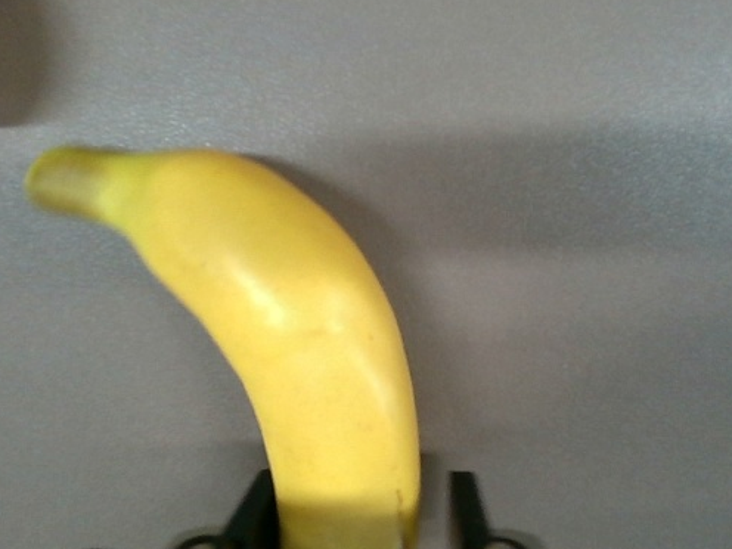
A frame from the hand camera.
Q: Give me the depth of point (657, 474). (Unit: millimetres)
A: About 160 mm
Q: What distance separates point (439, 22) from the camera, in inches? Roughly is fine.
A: About 6 in
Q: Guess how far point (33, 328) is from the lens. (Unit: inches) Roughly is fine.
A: About 6 in
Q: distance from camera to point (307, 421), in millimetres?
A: About 123 mm
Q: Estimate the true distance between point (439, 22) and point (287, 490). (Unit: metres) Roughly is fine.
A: About 0.12 m
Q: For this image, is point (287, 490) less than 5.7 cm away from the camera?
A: No
